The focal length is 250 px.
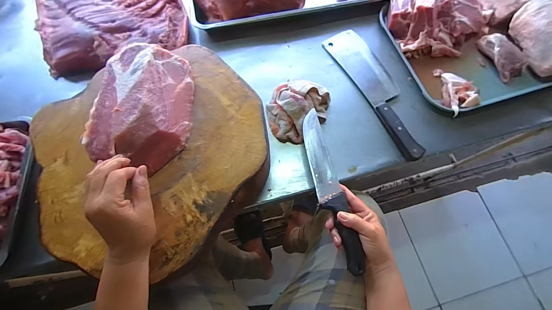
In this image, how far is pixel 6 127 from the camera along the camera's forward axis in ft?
1.686

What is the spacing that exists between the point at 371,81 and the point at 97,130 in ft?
1.826

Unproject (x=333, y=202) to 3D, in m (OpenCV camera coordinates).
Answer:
(0.103, 0.086, 0.449)

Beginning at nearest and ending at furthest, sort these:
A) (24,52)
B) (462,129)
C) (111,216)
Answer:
(111,216) < (462,129) < (24,52)

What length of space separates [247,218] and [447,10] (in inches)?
33.28

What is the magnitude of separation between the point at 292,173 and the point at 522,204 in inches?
52.24

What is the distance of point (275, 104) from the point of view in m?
0.544

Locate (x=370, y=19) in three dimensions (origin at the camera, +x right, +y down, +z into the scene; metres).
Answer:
(0.245, -0.352, 0.647)

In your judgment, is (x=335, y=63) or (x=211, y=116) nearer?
(x=211, y=116)

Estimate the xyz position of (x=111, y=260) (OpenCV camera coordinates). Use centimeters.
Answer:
(-21.9, 14.0, 33.1)

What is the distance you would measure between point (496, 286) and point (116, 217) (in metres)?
1.457

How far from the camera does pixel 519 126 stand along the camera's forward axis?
559 mm

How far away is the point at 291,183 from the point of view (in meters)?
0.519

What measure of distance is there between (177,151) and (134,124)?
0.262 ft

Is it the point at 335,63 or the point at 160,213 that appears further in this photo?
the point at 335,63

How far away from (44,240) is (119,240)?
0.169m

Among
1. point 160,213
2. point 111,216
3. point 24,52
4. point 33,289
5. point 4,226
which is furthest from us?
point 33,289

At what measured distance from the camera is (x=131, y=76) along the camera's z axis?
40.9 centimetres

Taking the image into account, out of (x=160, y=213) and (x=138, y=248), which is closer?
(x=138, y=248)

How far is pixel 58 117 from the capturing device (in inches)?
18.06

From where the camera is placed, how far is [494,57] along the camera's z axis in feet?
1.873

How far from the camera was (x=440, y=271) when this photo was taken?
3.696 feet

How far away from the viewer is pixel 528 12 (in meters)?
0.556
